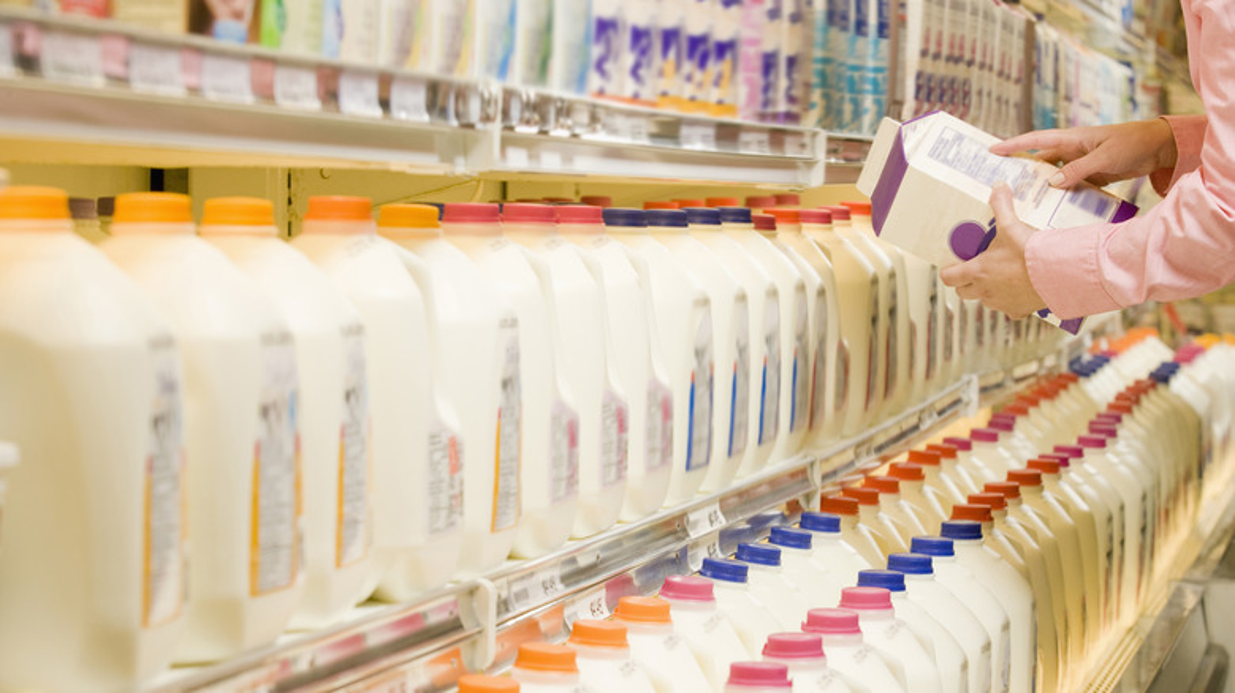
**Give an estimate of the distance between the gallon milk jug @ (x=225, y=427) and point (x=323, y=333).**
0.10 m

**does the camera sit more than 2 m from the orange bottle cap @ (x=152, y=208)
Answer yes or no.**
no

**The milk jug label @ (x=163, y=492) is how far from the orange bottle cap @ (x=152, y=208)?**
0.17 m

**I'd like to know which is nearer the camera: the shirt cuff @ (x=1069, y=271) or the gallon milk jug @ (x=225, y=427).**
the gallon milk jug

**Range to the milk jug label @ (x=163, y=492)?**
1.11 m

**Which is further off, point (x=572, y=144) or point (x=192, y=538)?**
point (x=572, y=144)

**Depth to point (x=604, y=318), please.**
1.56 m

